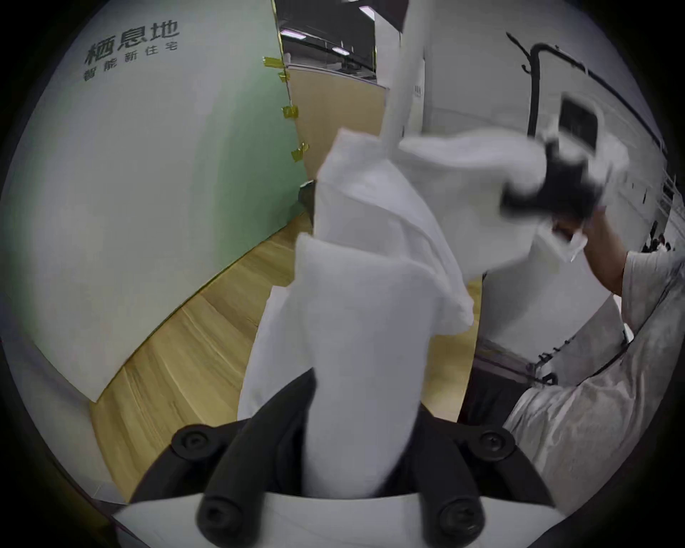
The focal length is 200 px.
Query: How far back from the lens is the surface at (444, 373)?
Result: around 342 mm
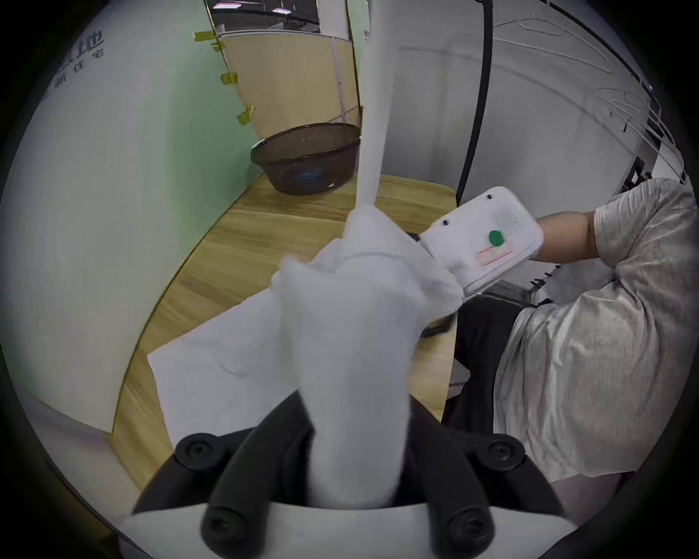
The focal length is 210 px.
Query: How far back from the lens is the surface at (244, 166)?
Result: around 647 mm
